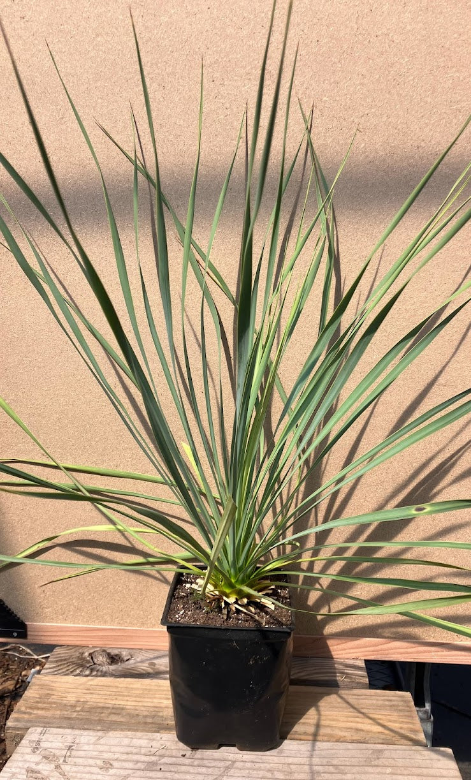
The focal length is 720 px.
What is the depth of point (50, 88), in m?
0.829
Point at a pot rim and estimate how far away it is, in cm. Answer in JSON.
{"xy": [217, 627], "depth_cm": 72.2}
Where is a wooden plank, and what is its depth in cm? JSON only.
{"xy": [158, 709], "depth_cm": 83.0}
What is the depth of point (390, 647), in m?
0.940
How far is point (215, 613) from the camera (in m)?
0.750
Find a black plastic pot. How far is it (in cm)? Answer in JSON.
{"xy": [227, 683], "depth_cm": 73.3}
